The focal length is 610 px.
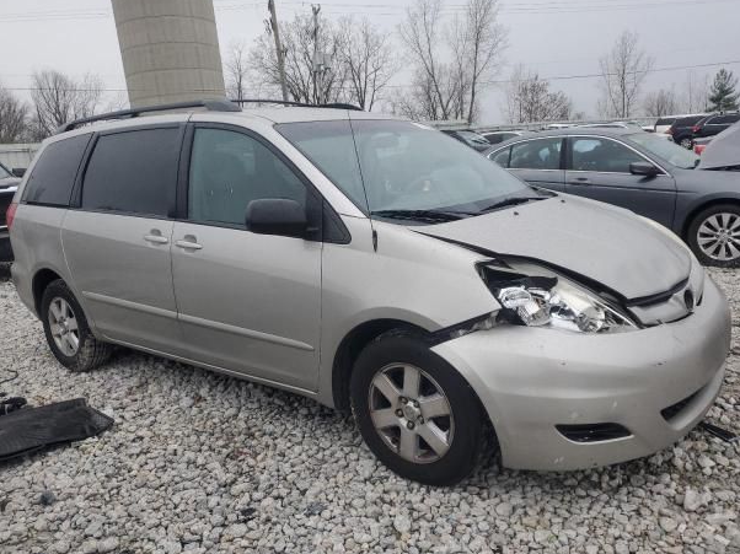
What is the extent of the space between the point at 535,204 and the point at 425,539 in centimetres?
185

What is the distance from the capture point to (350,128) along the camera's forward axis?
3.55 m

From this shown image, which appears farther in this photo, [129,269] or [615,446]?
[129,269]

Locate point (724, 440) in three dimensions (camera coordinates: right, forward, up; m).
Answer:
(1.72, 2.94, -0.79)

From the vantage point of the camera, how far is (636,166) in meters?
6.62

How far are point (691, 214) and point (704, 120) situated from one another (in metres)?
23.5

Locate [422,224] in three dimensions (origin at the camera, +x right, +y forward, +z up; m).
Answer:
(0.24, 2.84, 0.25)

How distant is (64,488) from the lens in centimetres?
305

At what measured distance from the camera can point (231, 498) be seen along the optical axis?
2871 millimetres

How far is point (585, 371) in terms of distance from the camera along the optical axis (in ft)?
7.58

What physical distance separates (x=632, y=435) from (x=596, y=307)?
1.70 ft

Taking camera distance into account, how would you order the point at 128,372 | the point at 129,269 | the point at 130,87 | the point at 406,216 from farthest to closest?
the point at 130,87 > the point at 128,372 > the point at 129,269 > the point at 406,216

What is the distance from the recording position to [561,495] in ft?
8.83

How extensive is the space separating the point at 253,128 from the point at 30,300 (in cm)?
267

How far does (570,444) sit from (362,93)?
5481 centimetres

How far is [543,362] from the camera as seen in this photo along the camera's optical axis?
233 centimetres

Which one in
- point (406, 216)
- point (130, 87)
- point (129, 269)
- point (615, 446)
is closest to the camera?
point (615, 446)

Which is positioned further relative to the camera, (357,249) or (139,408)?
(139,408)

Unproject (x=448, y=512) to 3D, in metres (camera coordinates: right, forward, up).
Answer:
(0.34, 2.63, -1.03)

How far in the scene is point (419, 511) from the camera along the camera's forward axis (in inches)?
105

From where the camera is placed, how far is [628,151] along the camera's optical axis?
691 cm

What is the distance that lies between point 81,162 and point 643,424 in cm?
389

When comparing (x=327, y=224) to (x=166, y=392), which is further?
(x=166, y=392)
